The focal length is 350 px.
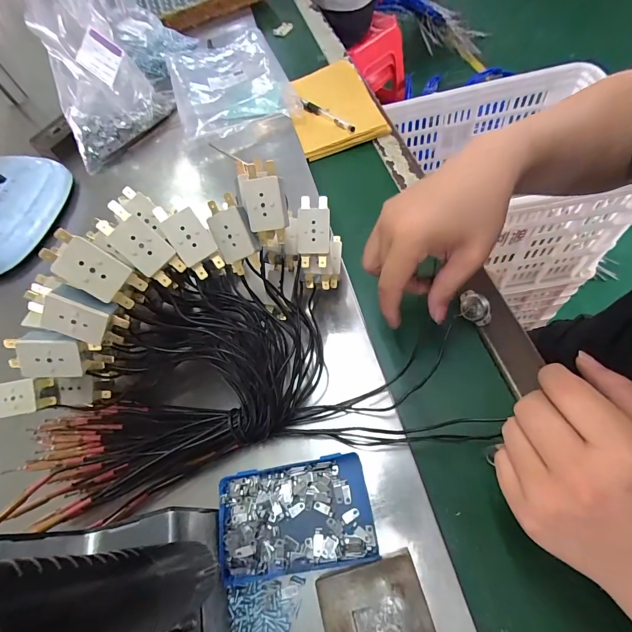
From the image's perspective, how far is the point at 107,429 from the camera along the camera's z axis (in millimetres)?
303

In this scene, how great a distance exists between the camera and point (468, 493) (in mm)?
274

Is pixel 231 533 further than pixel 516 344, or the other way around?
pixel 516 344

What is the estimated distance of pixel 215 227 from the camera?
25.9cm

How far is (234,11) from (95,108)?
0.452 metres

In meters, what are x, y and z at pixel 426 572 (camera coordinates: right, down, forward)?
(0.074, 0.171, 0.231)

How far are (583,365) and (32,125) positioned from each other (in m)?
1.078

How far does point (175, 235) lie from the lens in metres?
0.247

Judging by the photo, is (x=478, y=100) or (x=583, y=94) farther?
(x=478, y=100)

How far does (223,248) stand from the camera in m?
0.262

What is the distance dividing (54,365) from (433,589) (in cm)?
29.2

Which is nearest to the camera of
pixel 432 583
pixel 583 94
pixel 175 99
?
pixel 432 583

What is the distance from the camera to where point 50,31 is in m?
0.519

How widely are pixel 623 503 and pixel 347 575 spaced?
15.8cm

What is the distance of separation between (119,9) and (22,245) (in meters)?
0.517

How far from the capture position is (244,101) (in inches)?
21.22

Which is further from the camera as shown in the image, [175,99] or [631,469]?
[175,99]

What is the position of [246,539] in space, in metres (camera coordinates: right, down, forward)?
(-0.051, 0.166, 0.257)

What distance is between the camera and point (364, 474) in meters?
0.273

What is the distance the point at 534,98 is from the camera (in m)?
0.808

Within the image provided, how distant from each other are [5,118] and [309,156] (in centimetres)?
72.8

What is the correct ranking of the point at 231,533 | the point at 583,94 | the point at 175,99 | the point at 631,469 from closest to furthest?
1. the point at 631,469
2. the point at 231,533
3. the point at 583,94
4. the point at 175,99

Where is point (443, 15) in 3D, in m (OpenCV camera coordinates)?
(0.754, -1.780, 2.064)
